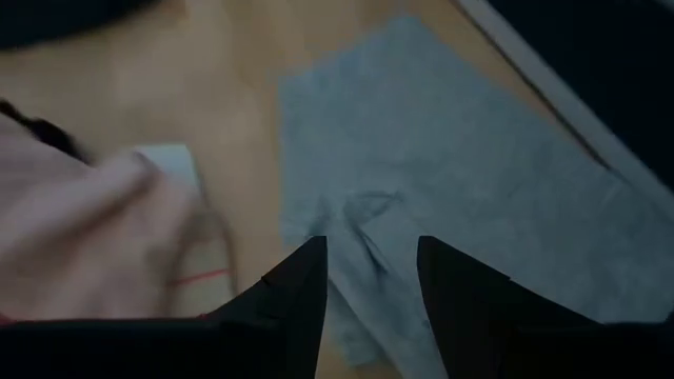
**Please report the left/right offset of the light pink cloth located at (95, 220) from the gripper.**
left: 4.6 in

**If we only count the gripper's forward direction, how far is the light pink cloth located at (95, 220) from the fingertips?**
1.4 in

